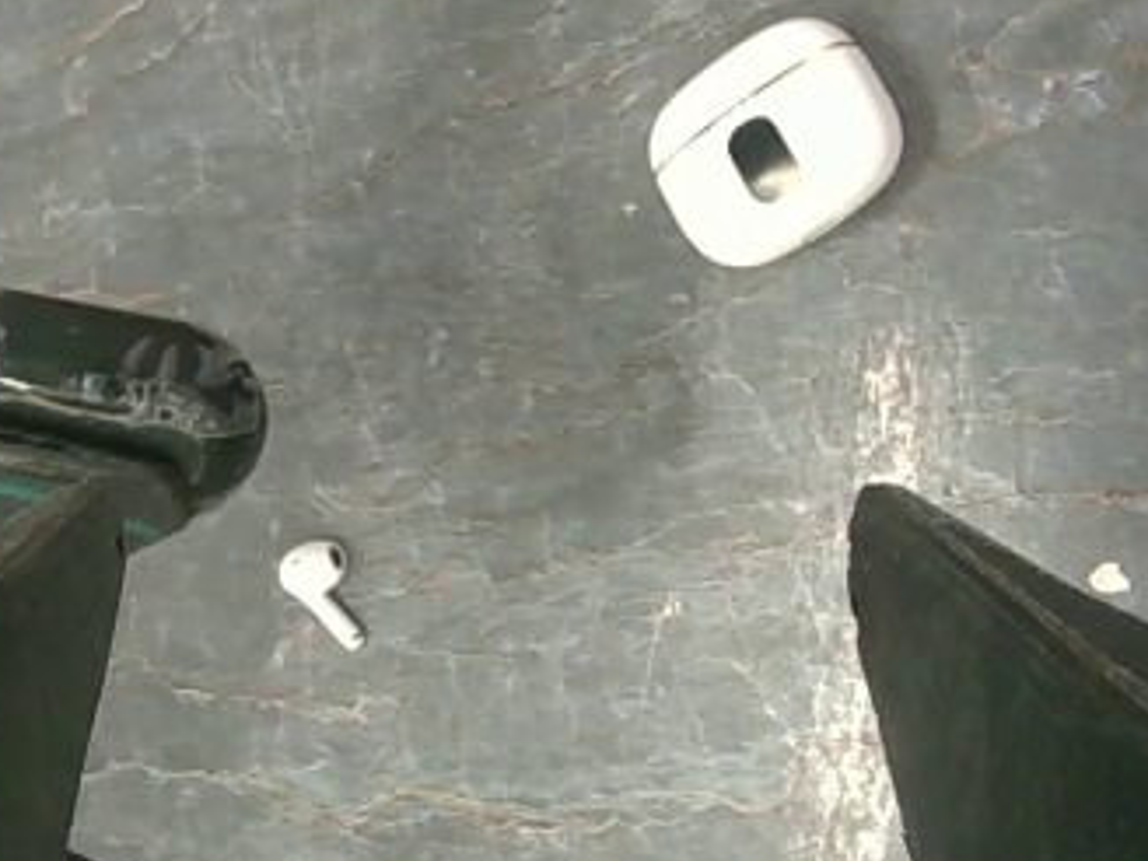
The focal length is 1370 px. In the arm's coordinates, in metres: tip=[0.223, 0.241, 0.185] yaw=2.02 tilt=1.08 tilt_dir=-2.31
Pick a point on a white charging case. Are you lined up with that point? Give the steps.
White charging case: pixel (782, 138)
Spot straight below the gripper: (960, 482)
Gap right in the image ≈ -0.026 m
Gap up in the image ≈ 0.073 m
Image right, in the arm's axes = (cos(yaw), sin(yaw)) = (cos(2.02), sin(2.02)) = (-0.434, 0.901)
Image up, in the arm's axes = (-sin(yaw), cos(yaw)) = (-0.901, -0.434)
Move = gap right × image right + gap up × image up = -0.026 × (-0.434, 0.901) + 0.073 × (-0.901, -0.434) = (-0.054, -0.055) m
Target = tip + move = (0.223, 0.241) + (-0.054, -0.055) = (0.169, 0.186) m
Length of the move = √((-0.054)² + (-0.055)²) = 0.077 m
Lined up (within 0.02 m)? 0.077 ≥ 0.02, so no
